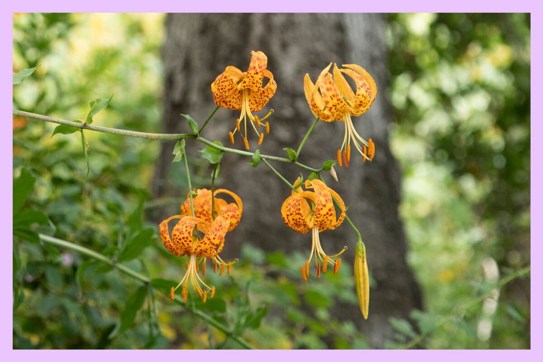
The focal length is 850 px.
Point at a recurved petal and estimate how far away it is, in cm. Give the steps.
Pixel: (322, 204)
Edge pixels: (316, 179), (327, 228)
Span in the image = √((327 − 316)² + (228 − 179)²) = 50 px
True span ≈ 4.2 cm
Depth = focal length × true span / span in the image = 850 × 4.2 / 50 = 71.4 cm
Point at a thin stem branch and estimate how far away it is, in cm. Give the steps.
Pixel: (158, 138)
Edge pixels: (13, 111), (321, 170)
Span in the image = √((321 − 13)² + (170 − 111)²) = 314 px
True span ≈ 23.9 cm
Depth = focal length × true span / span in the image = 850 × 23.9 / 314 = 64.7 cm
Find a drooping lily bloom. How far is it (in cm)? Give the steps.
Pixel: (342, 104)
Edge pixels: (331, 63), (363, 160)
Span in the image = √((363 − 331)² + (160 − 63)²) = 102 px
True span ≈ 8.9 cm
Depth = focal length × true span / span in the image = 850 × 8.9 / 102 = 74.2 cm
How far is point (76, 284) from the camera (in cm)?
101.4
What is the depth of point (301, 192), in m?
0.734
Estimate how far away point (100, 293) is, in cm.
105.2
